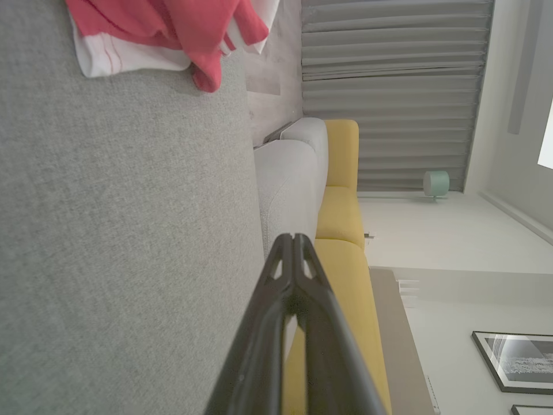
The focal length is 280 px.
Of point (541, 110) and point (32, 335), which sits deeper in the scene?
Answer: Point (541, 110)
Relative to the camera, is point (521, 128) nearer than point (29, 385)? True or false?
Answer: False
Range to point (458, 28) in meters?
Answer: 2.94 meters
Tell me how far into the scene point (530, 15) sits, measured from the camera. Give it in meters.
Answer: 2.69 meters
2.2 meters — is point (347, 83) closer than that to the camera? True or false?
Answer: False
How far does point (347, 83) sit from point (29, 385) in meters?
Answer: 3.69 meters
